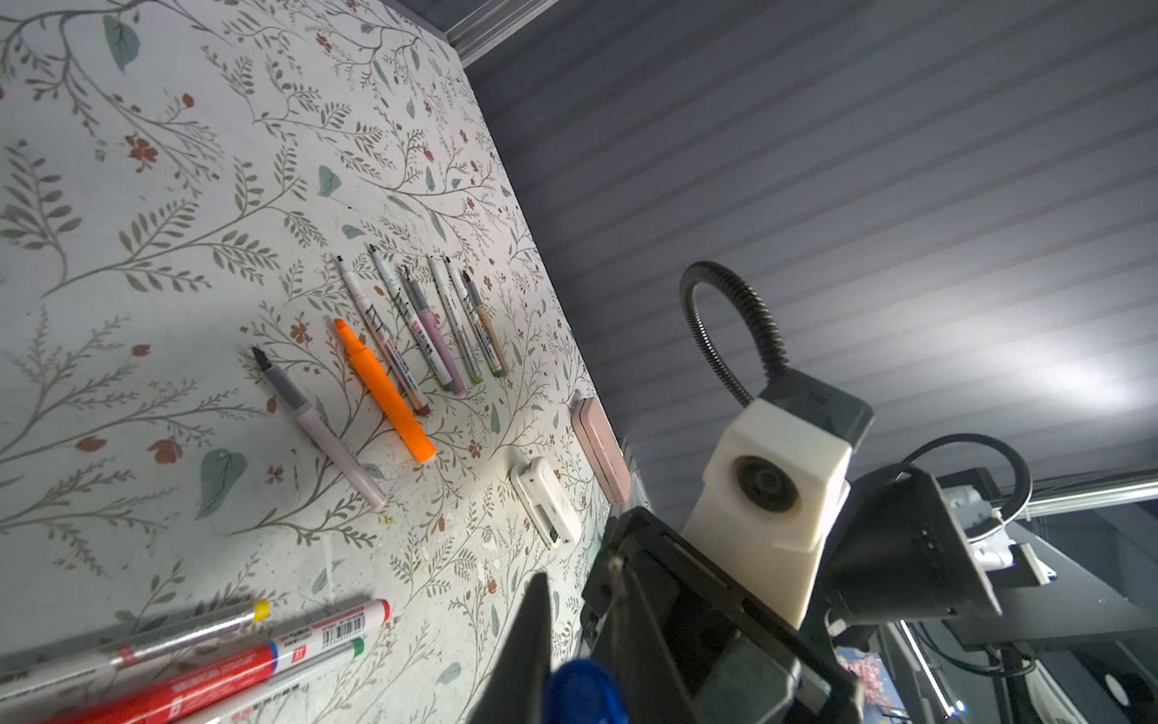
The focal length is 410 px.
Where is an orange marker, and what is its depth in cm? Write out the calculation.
Location: (363, 360)
Opposite edges: (336, 320), (429, 459)
Apparent size = sqrt((429 - 336)^2 + (459 - 320)^2) = 167 px
Physical size ≈ 11.9 cm
Distance = focal length * physical size / apparent size = 410 * 11.9 / 167 = 29.2 cm
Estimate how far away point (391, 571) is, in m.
0.281
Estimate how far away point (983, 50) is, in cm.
53.4
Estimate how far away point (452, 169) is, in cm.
51.4
